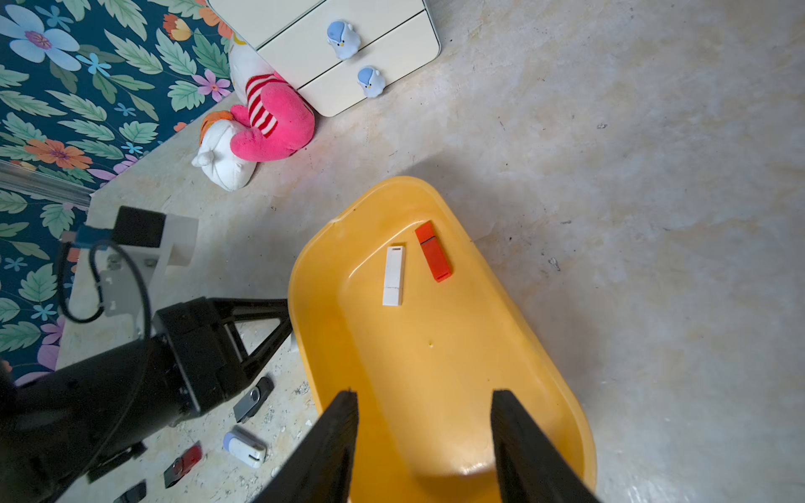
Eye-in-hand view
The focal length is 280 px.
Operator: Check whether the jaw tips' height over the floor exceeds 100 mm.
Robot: yes
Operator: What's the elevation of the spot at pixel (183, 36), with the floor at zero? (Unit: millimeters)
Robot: Its height is 83 mm.
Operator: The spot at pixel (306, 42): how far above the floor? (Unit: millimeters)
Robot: Its height is 97 mm.
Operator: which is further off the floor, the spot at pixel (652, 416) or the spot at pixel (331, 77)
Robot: It's the spot at pixel (331, 77).
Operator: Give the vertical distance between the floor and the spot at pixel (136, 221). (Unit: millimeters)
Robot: Its height is 167 mm.
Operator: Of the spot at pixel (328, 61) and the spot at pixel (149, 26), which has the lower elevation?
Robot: It's the spot at pixel (328, 61).
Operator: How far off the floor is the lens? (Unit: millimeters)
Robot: The camera is at 257 mm.
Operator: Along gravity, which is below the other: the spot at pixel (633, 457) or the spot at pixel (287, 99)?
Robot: The spot at pixel (633, 457) is lower.
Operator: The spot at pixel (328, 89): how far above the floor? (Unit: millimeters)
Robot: Its height is 42 mm.
